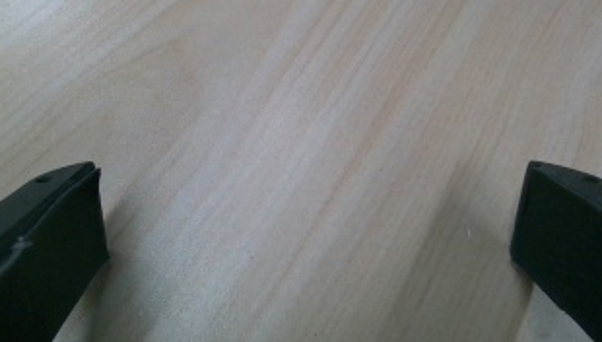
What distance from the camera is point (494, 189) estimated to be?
0.361 ft

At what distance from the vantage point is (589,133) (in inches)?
4.68

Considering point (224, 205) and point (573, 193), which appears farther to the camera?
point (224, 205)

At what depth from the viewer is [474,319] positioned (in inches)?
3.81

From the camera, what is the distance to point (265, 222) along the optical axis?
3.98 inches

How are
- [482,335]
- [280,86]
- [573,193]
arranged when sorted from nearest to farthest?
[573,193]
[482,335]
[280,86]

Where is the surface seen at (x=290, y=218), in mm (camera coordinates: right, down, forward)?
(-3, 11, 102)

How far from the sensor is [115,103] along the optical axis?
111mm

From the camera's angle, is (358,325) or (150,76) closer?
(358,325)

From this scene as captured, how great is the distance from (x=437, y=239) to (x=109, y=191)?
3.15 inches

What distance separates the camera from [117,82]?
11.3 centimetres

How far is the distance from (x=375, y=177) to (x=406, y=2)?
0.062 metres

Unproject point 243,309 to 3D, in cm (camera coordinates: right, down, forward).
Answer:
(-1.3, 3.0, 9.3)

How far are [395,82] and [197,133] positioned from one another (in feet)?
0.188

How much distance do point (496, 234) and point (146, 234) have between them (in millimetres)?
83

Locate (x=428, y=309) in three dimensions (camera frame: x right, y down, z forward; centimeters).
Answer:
(2.8, 3.0, 9.7)

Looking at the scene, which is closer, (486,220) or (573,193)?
(573,193)

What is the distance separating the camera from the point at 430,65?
12.4cm

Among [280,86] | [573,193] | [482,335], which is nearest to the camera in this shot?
[573,193]

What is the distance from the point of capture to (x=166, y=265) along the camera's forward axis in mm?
95

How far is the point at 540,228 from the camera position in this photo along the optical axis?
82 mm

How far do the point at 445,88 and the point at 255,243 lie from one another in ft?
0.226

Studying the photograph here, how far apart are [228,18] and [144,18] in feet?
0.084
